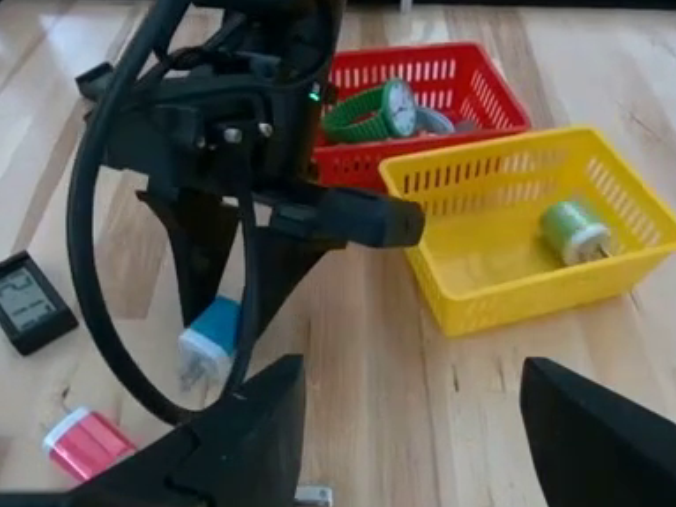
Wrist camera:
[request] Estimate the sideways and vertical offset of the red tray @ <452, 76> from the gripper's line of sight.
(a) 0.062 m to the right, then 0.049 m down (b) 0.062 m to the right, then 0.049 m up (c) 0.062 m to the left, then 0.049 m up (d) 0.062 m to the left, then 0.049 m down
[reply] b
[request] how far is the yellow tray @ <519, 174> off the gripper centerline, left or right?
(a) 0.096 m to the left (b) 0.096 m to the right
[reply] b
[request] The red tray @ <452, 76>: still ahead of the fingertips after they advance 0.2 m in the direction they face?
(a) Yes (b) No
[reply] a
